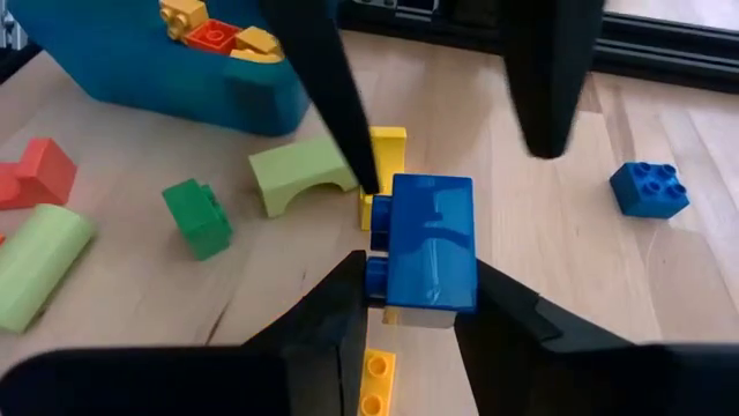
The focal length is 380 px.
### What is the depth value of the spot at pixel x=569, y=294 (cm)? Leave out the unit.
21.7

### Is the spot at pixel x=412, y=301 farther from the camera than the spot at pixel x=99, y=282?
No.

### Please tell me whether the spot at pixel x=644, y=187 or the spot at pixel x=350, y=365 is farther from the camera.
spot at pixel x=644, y=187

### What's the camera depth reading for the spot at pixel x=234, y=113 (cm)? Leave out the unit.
25.4

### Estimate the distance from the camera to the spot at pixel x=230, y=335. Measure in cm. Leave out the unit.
19.1

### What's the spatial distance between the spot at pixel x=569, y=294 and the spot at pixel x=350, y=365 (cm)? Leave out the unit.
19.2

